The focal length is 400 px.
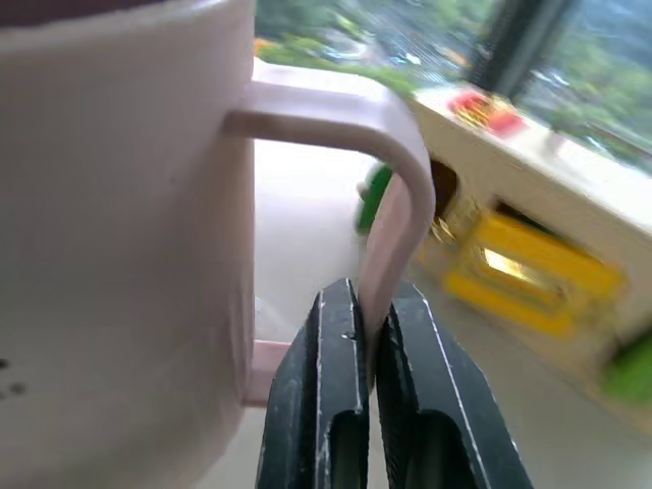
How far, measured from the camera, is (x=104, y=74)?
5.3 centimetres

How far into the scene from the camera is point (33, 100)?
0.166ft

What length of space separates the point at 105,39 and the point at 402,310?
61 mm

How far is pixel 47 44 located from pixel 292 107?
0.03m

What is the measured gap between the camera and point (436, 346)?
2.66 inches

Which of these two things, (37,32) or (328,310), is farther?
(328,310)

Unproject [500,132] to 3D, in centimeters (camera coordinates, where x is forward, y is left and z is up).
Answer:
(23.8, -10.8, 6.7)

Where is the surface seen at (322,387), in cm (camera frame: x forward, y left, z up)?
(6.1, 0.0, -2.2)

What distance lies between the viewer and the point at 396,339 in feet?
0.23

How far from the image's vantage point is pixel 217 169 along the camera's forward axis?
68 mm

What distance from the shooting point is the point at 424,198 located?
0.205 ft

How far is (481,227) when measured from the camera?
0.838ft

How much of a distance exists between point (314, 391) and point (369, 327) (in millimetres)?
19

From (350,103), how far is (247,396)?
8.4 centimetres

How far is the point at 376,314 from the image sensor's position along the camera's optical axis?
74mm

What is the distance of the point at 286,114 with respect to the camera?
0.199ft

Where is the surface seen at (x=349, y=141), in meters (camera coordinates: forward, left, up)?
(0.060, -0.004, 0.015)

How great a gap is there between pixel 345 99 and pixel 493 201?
21.7 cm

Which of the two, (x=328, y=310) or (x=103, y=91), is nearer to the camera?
(x=103, y=91)

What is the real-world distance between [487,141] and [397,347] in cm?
20.9
